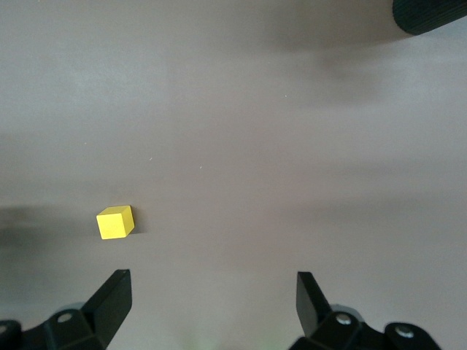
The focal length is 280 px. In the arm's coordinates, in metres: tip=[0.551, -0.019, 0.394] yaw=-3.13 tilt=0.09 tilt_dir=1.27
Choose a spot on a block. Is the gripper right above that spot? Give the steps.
Block: pixel (115, 223)
Spot straight below the gripper: (233, 166)
Gap right in the image ~ -0.223 m
Gap up in the image ~ -0.099 m
Image right, in the arm's axes = (cos(yaw), sin(yaw)) = (cos(-3.13), sin(-3.13)) = (-1.000, -0.012)
Image up, in the arm's axes = (-sin(yaw), cos(yaw)) = (0.012, -1.000)
Move = gap right * image right + gap up * image up = -0.223 * (-1.000, -0.012) + (-0.099) * (0.012, -1.000) = (0.222, 0.102) m
Goal = tip + move = (0.551, -0.019) + (0.222, 0.102) = (0.773, 0.083) m
Length of the move = sqrt(0.222**2 + 0.102**2) = 0.244 m
Lined up (within 0.02 m)? 0.244 >= 0.02, so no
